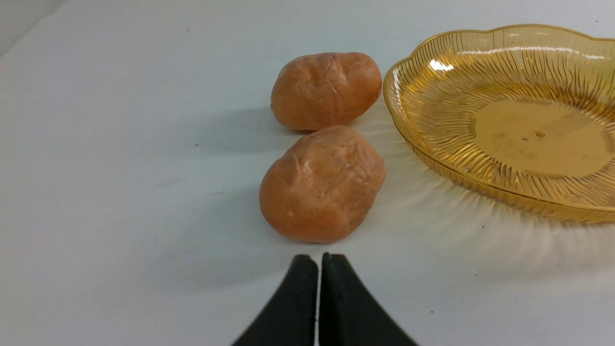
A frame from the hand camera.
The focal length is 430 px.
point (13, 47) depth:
53.7 centimeters.
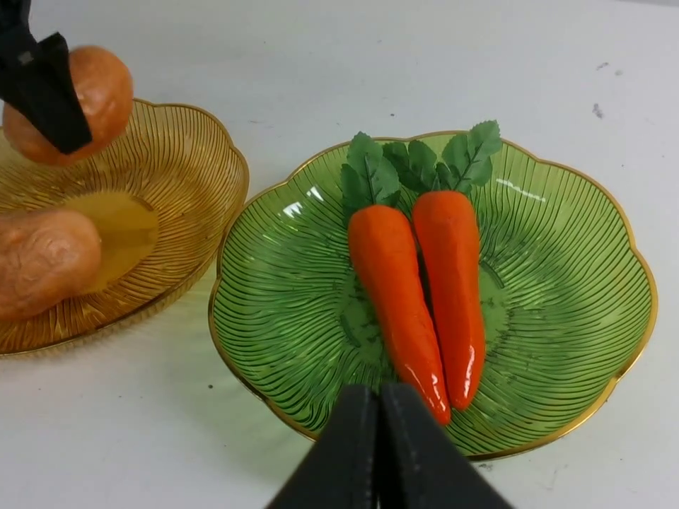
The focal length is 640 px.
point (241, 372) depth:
33.5 centimeters.
